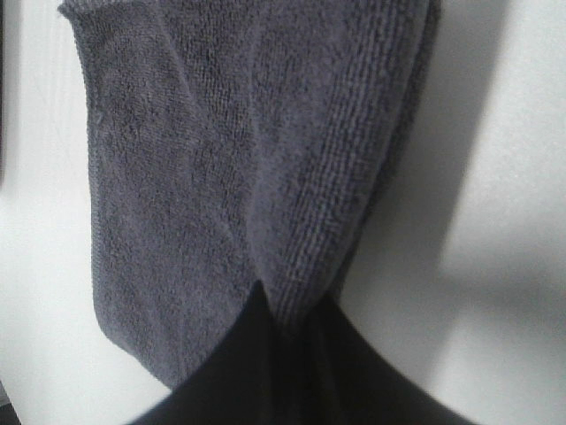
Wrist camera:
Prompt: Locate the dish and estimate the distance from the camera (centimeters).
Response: No dish in view, so I can't say.

